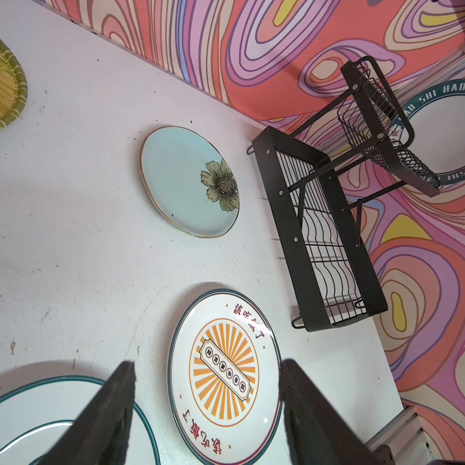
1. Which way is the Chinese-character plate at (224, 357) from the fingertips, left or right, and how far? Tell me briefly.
2.5 cm right or so.
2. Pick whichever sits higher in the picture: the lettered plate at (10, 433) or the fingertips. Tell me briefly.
In the picture, the fingertips appear higher than the lettered plate at (10, 433).
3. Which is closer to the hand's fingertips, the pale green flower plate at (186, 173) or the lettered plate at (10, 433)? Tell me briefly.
closer: the lettered plate
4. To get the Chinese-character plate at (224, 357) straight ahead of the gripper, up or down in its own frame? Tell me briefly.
It's down.
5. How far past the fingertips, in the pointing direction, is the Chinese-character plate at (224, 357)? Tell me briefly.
Roughly 19.1 cm ahead of the tips.
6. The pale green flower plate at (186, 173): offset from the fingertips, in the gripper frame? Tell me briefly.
You'd move 3.6 cm left, 3.7 cm down and 38.6 cm forward.
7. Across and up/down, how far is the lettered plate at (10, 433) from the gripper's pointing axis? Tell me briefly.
Go 16.1 cm left and 14.8 cm down.
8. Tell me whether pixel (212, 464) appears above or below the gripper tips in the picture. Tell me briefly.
In the picture, pixel (212, 464) is below the gripper tips.
